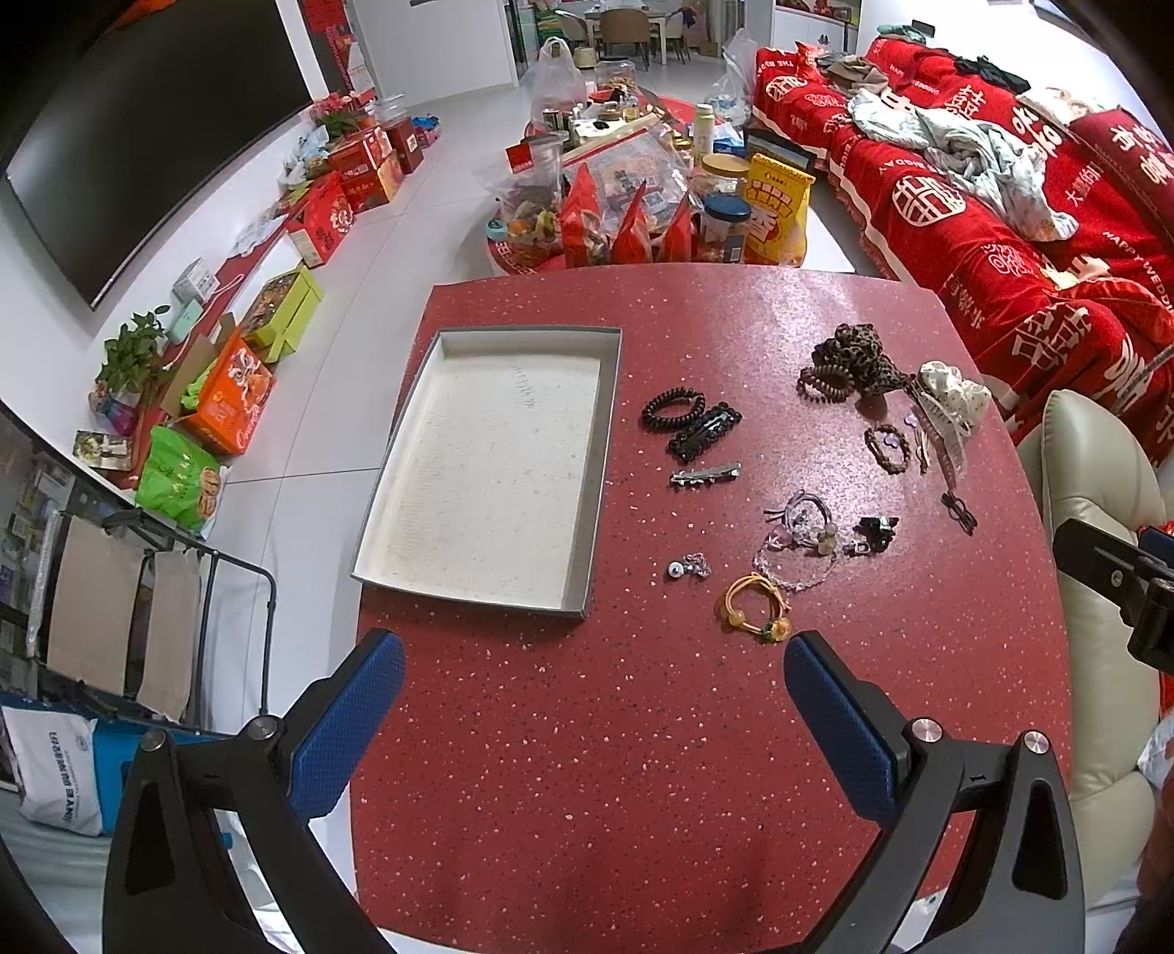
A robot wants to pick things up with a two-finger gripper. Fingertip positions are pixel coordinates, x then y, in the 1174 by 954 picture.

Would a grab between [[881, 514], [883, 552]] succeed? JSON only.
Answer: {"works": true}

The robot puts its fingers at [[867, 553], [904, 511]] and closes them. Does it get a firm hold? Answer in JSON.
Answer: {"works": true}

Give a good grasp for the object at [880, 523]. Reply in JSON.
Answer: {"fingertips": [[875, 511], [882, 556]]}

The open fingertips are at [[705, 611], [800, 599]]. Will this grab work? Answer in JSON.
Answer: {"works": true}

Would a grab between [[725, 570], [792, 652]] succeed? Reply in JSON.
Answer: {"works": true}

